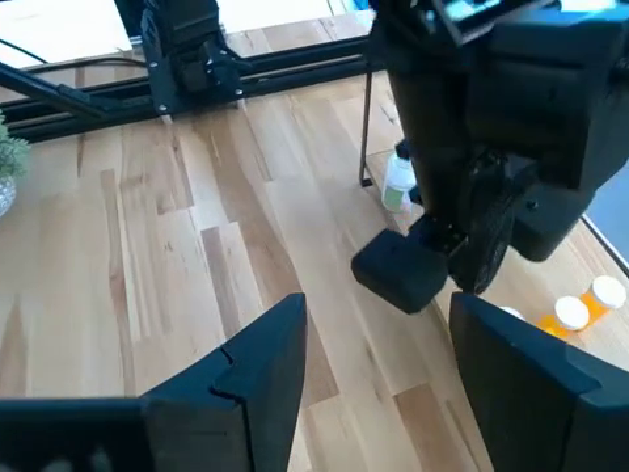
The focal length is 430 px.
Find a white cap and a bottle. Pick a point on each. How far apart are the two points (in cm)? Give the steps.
White cap: pixel (570, 308), depth ≈ 33.3 cm
Bottle: pixel (606, 295), depth ≈ 34.4 cm
Offset across the image ≈ 3.6 cm
Depth offset = 34.4 − 33.3 = 1.1 cm
Total distance = √(offset across the image² + depth offset²) = √(3.6² + 1.1²) = 3.8 cm
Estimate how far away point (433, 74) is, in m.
0.221
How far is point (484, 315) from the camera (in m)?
0.089
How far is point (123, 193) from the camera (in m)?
0.524
